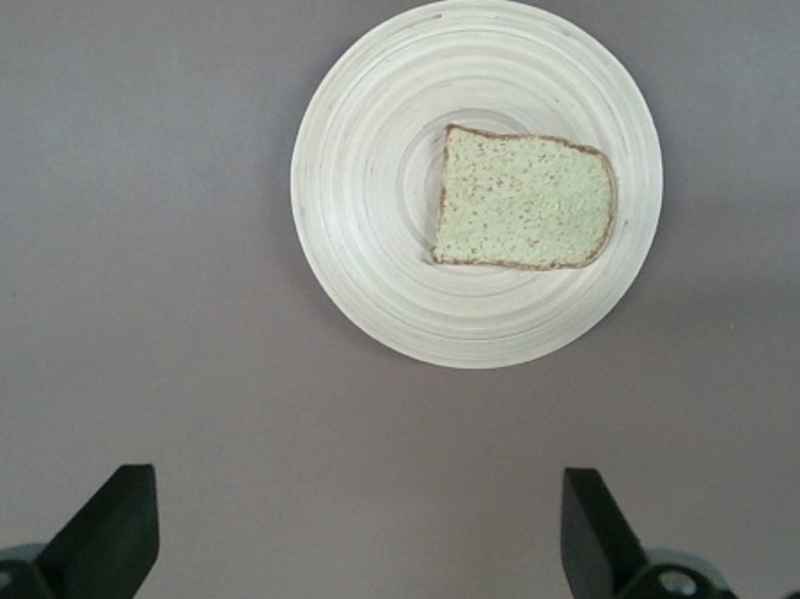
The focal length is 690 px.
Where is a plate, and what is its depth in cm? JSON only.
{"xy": [509, 68], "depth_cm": 56.3}
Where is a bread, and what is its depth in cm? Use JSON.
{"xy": [529, 201], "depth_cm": 56.7}
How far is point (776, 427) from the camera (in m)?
0.62
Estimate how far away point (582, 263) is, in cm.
56.3
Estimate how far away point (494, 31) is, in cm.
55.0
